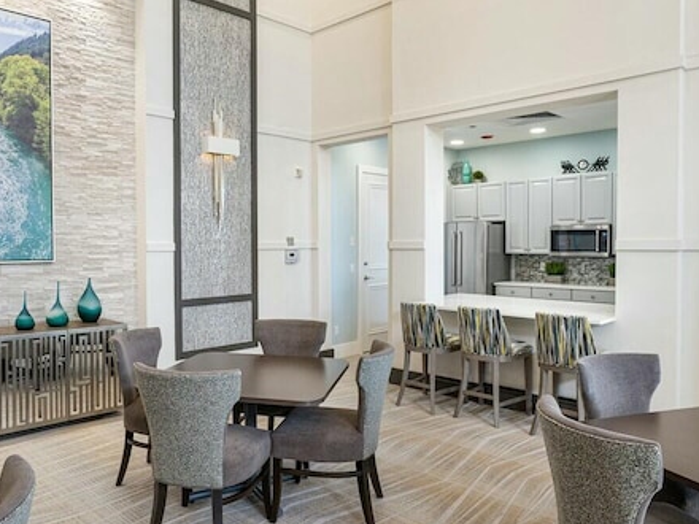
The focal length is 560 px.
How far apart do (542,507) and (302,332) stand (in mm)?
1741

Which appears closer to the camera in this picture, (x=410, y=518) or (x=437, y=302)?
(x=410, y=518)

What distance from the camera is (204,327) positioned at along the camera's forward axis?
5373mm

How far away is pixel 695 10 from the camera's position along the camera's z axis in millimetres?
3861

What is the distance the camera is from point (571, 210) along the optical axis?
7.01 metres

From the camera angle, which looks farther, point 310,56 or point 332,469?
point 310,56

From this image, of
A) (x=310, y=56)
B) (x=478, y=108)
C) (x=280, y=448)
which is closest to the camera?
(x=280, y=448)

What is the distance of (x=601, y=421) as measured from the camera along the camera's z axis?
7.31 ft

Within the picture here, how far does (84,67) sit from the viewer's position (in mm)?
4563

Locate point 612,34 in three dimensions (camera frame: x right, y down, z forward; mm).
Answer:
(1892, -1657, 4147)

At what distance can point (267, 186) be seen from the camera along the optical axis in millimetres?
5980

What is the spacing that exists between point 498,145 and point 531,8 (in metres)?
3.71

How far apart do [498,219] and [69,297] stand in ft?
18.0

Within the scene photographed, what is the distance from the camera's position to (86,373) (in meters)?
4.22

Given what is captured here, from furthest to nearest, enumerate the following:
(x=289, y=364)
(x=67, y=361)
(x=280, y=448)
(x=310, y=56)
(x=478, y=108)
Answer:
(x=310, y=56)
(x=478, y=108)
(x=67, y=361)
(x=289, y=364)
(x=280, y=448)

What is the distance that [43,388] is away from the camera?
157 inches

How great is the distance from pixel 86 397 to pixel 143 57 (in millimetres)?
2963

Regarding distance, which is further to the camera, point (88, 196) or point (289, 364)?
point (88, 196)

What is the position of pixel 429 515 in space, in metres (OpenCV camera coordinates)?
(0.41, 1.32, 3.02)

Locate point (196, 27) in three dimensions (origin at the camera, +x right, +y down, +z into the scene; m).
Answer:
(-1.48, -2.26, 5.15)

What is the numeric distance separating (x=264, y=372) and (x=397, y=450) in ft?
4.27

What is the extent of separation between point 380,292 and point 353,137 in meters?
2.25

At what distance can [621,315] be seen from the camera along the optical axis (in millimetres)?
4230
